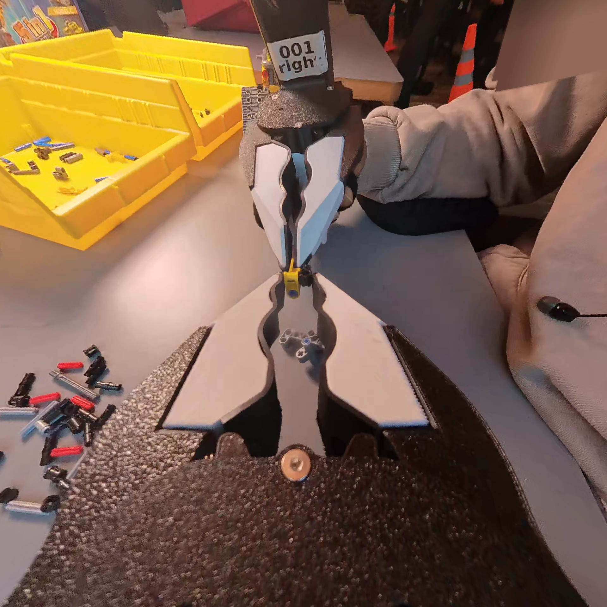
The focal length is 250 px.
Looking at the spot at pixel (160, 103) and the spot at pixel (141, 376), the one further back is the spot at pixel (160, 103).
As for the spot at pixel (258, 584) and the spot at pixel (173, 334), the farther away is the spot at pixel (173, 334).
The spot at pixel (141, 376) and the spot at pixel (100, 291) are 11 centimeters apart.
